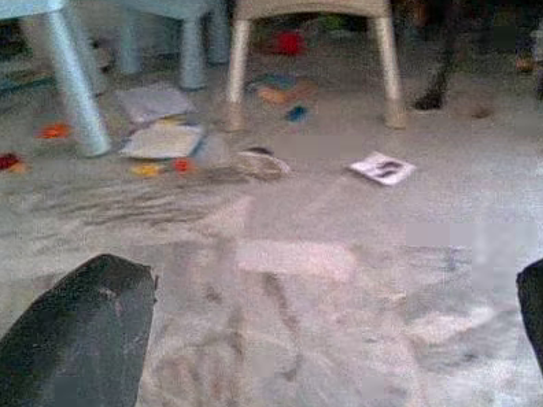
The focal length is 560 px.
- How far are the point at (413, 326) and the point at (442, 335) from each other? Answer in inches.
- 2.3 inches
- How far are the point at (311, 380) and the point at (174, 399) from each other? Answer in inches.
- 9.8 inches
- How far are the point at (133, 361) and the point at (66, 391) from each other? Answer in inches.
- 1.0 inches
- Distance of the point at (502, 341) from the lens? Answer in inches.
- 42.0 inches
- Which object lies further away from the lens, the point at (442, 335) or the point at (133, 361)?
- The point at (442, 335)
- Give the depth of the point at (174, 399) relative to the camera. Answer in inches.
- 39.3 inches
